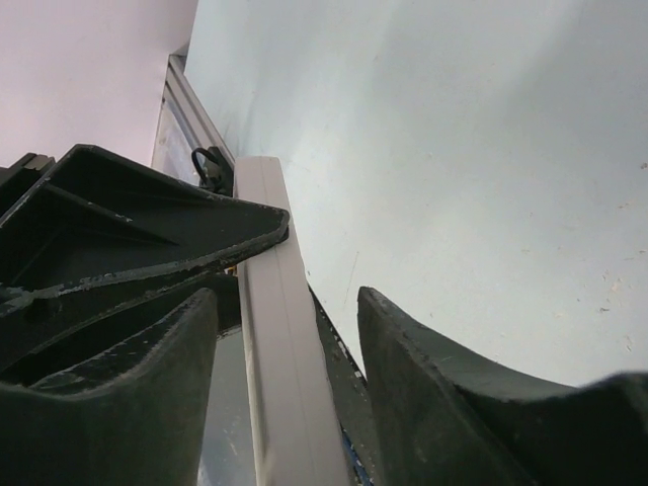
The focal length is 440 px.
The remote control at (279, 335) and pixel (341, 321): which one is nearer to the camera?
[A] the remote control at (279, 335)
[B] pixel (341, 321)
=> [A] the remote control at (279, 335)
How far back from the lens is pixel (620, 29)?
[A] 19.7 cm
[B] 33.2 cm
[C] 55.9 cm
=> [A] 19.7 cm
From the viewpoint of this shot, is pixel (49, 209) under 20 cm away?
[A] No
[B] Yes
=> [B] Yes
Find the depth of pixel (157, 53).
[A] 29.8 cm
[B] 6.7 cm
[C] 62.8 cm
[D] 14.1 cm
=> [C] 62.8 cm
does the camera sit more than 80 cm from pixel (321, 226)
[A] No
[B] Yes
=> [A] No
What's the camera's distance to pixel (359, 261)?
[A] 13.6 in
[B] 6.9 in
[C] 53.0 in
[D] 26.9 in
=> [A] 13.6 in
